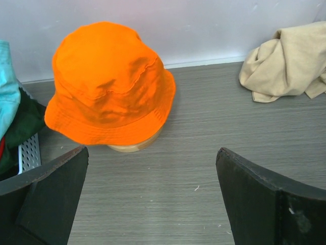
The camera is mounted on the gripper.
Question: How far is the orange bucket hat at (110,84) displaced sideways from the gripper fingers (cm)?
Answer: 5.8 centimeters left.

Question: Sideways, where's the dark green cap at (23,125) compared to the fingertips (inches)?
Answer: 9.9 inches left.

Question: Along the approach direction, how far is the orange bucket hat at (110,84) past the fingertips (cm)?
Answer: 15.9 centimeters.

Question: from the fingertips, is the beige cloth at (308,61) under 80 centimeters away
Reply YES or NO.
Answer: YES.

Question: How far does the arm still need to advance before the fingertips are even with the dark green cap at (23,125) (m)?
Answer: 0.191 meters.

